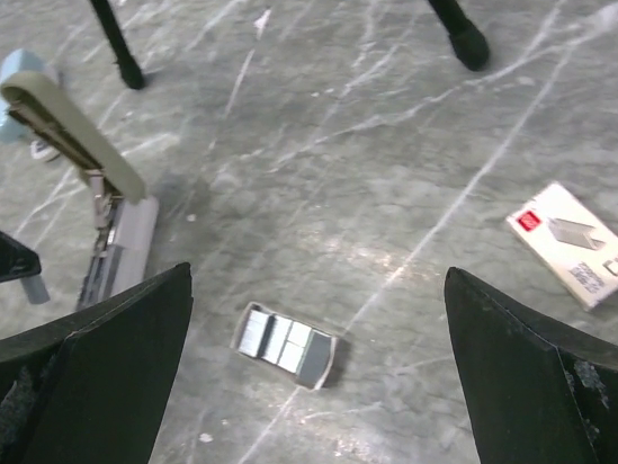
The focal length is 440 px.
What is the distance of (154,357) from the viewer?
0.122m

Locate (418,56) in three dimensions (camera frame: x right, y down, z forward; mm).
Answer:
(69, -111, 275)

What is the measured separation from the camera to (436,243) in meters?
0.238

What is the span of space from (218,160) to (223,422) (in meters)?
0.173

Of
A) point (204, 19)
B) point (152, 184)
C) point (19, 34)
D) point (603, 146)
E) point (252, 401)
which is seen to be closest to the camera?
point (603, 146)

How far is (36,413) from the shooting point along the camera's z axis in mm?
75

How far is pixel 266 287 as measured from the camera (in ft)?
0.905

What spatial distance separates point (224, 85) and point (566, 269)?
0.266 meters

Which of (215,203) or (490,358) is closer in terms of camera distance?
(490,358)

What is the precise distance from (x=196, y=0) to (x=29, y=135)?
7.14 inches

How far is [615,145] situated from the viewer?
212 mm

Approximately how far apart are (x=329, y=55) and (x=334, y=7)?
0.134ft

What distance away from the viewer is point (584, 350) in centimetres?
7.6

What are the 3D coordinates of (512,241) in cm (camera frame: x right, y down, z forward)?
(10.5, 0.5, 22.2)

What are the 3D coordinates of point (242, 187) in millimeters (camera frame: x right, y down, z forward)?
(-45, -30, 305)

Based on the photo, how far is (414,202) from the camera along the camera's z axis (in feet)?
0.820

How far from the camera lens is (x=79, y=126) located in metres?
0.271

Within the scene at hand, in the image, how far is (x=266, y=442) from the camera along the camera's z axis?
0.249 metres

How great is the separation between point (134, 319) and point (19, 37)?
0.523m

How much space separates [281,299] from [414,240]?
0.284ft

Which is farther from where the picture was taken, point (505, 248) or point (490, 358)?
point (505, 248)

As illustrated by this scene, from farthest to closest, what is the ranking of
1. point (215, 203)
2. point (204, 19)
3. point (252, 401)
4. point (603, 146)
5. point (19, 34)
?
point (19, 34) → point (204, 19) → point (215, 203) → point (252, 401) → point (603, 146)
